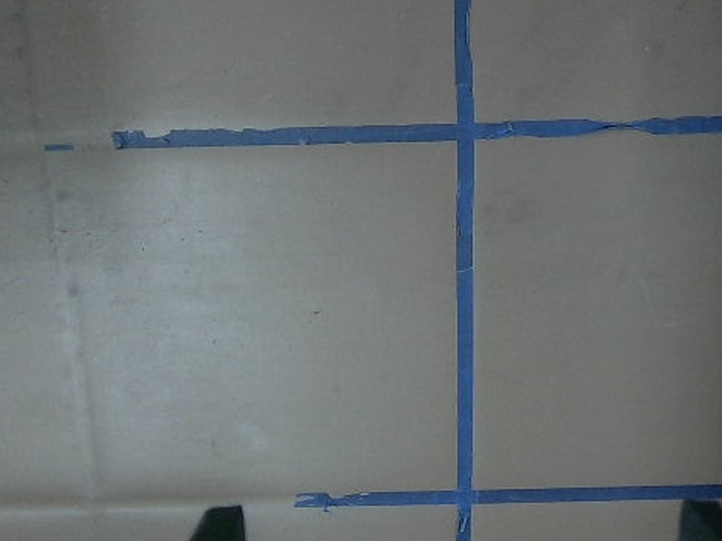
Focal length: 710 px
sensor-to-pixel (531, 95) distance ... 0.410 m
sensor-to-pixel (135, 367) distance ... 0.469 m
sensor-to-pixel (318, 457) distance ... 0.475 m
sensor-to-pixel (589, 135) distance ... 0.413 m
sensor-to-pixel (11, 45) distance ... 0.427 m
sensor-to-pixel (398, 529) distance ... 0.484 m
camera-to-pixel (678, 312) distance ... 0.434 m
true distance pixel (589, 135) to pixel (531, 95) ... 0.043 m
